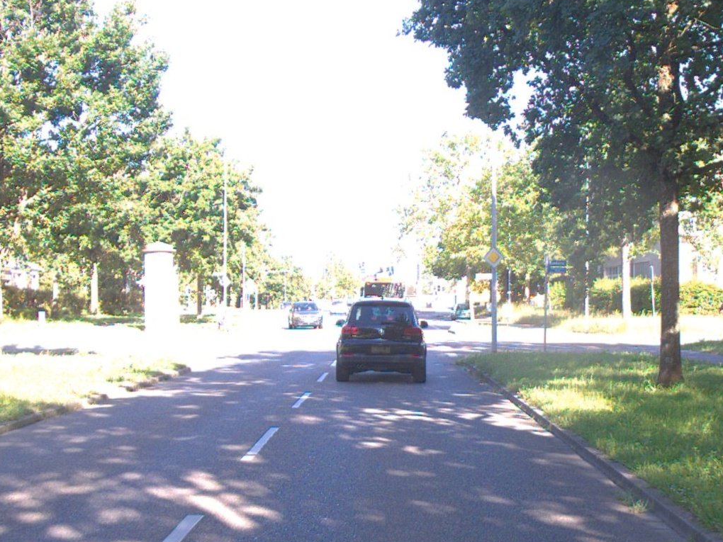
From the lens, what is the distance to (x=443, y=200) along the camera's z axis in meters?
61.3

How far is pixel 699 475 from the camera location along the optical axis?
30.5 ft

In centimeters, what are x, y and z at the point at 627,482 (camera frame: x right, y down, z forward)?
(235, 178, 996)

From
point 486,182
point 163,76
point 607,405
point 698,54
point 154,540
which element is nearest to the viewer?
point 154,540

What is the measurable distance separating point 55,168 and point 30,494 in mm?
23492

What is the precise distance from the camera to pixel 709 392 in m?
17.5

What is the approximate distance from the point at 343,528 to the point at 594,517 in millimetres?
1876

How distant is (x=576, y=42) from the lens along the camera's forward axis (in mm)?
16437

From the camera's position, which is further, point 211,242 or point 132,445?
point 211,242

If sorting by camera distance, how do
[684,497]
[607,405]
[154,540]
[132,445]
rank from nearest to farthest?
[154,540] < [684,497] < [132,445] < [607,405]

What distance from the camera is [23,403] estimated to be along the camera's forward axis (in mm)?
17385

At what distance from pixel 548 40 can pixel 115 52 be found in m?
14.8

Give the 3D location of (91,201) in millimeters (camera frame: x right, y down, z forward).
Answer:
(-6808, -1653, 29301)

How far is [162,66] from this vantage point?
27.1 metres

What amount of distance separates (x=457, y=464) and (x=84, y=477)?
353 cm

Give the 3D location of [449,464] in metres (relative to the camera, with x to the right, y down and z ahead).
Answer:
(0.87, 1.81, 11.14)

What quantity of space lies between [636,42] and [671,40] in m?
1.40

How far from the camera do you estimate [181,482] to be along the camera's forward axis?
33.3 feet

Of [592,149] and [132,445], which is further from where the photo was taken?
[592,149]

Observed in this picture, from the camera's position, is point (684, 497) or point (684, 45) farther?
point (684, 45)

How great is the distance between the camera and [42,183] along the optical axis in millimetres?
28328

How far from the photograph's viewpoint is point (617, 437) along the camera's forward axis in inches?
456

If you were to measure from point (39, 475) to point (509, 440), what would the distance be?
17.7ft
